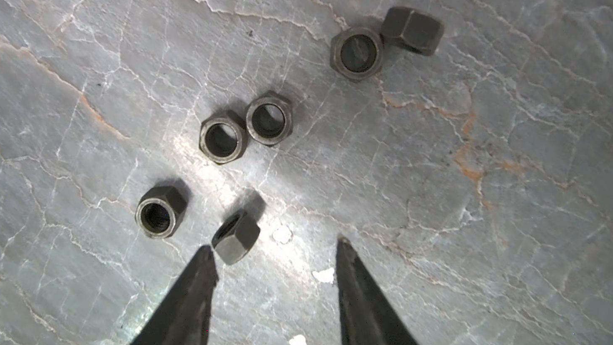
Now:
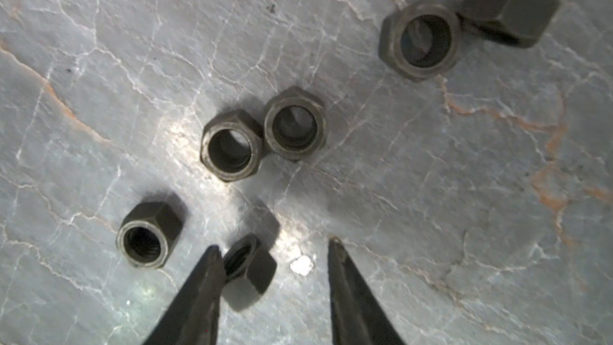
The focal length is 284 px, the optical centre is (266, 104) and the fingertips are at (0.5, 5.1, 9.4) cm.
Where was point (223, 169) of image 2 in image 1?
[216, 154]
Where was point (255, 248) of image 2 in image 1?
[242, 216]
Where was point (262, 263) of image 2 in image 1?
[248, 225]
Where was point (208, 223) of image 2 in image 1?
[207, 202]
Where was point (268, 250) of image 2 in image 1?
[255, 221]
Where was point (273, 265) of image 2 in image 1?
[257, 229]
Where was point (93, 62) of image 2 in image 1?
[117, 77]
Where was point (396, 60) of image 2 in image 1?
[338, 67]
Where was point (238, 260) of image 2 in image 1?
[230, 225]
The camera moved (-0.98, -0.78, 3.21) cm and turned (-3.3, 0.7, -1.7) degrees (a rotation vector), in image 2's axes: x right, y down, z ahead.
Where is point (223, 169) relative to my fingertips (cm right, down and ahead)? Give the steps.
In image 1: (216, 154)
Lens distortion: small
Corrected for the turn = (216, 154) rotated by (3.3, -0.7, 1.7) degrees = (212, 136)
Shift in y = 136 - 169 = -33 px
Pixels from centre = 136 - 104 = 32 px
Depth = (focal length * move down - pixels from centre * move ahead) / shift = (284 * (-0.78) - 32 * 3.21) / (-33) = (-221.52 - 102.72) / (-33) = -324.24 / (-33) = 9.8 cm
Right of the camera: about -1.5 cm
Down from the camera: about 2.1 cm
Offset = (right, down, depth) - fingertips = (-1.5, 2.1, 9.8) - (0.5, 5.1, 9.4) = (-2.0, -3.0, 0.4) cm
Between the fingers? no
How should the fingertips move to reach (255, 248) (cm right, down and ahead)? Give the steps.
In image 1: (242, 216)
Lens distortion: small
Corrected for the turn = (242, 216) rotated by (3.3, -0.7, 1.7) degrees = (236, 197)
Shift in y = 197 - 248 = -51 px
Pixels from centre = 197 - 104 = 93 px
Depth = (focal length * move down - pixels from centre * move ahead) / shift = (284 * (-0.78) - 93 * 3.21) / (-51) = (-221.52 - 298.53) / (-51) = -520.05 / (-51) = 10.2 cm
Right of the camera: about -0.4 cm
Down from the camera: about 4.8 cm
Offset = (right, down, depth) - fingertips = (-0.4, 4.8, 10.2) - (0.5, 5.1, 9.4) = (-0.9, -0.3, 0.8) cm
Between the fingers? maybe
